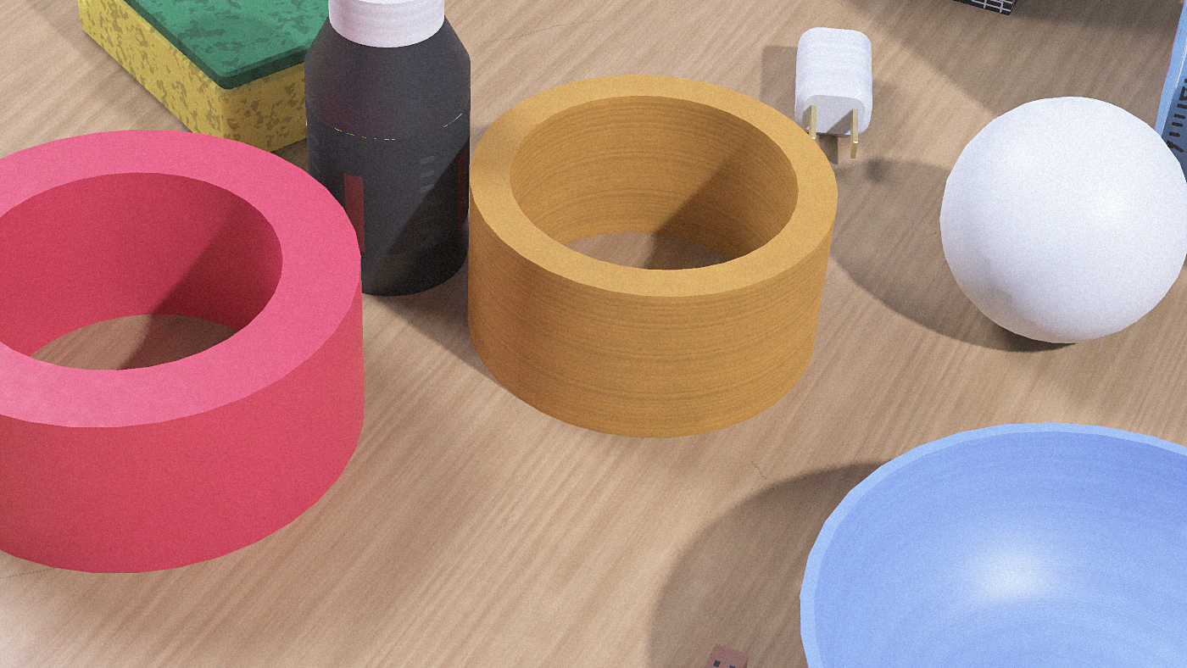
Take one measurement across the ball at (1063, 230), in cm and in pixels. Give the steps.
Physical span: about 6.5 cm
Edges: (1063, 97), (1063, 342)
Span in the image = 342 - 97 = 245 px
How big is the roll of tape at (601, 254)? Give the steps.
Physical span: about 9.3 cm
Edges: (469, 249), (827, 263)
Span in the image = sqrt((827 - 469)^2 + (263 - 249)^2) = 358 px
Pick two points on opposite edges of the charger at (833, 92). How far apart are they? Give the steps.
Physical span: about 2.3 cm
Edges: (795, 91), (871, 93)
Span in the image = sqrt((871 - 795)^2 + (93 - 91)^2) = 76 px
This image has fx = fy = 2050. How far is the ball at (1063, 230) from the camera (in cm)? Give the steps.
Depth = focal length * physical span / span in the image = 2050 * 6.5 / 245 = 54.4 cm
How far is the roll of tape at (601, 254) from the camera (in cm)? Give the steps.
Depth = focal length * physical span / span in the image = 2050 * 9.3 / 358 = 53.3 cm
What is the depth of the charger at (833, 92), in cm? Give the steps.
Depth = focal length * physical span / span in the image = 2050 * 2.3 / 76 = 62.0 cm
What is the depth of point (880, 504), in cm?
46.9
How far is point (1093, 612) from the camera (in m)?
0.485
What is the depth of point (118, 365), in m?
0.542
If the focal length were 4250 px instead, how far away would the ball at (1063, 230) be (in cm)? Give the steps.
Depth = focal length * physical span / span in the image = 4250 * 6.5 / 245 = 112.8 cm
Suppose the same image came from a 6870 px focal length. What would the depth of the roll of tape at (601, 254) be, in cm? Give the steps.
Depth = focal length * physical span / span in the image = 6870 * 9.3 / 358 = 178.5 cm
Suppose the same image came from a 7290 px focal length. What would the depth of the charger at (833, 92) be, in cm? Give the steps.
Depth = focal length * physical span / span in the image = 7290 * 2.3 / 76 = 220.6 cm
